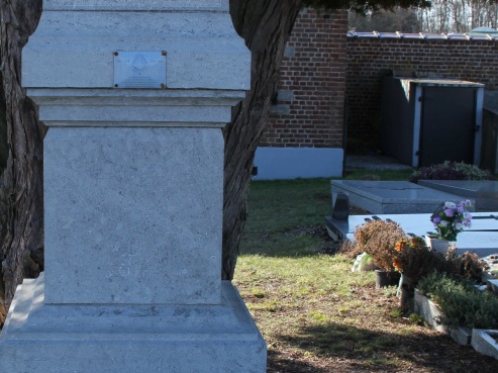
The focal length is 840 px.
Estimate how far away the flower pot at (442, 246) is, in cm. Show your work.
Opposite edges: (425, 240), (456, 248)
Physical size ~ 30.1 cm
Apparent size = sqrt((456 - 425)**2 + (248 - 240)**2) = 32 px
Distance from the camera = focal length * physical size / apparent size = 840 * 30.1 / 32 = 790.1 cm
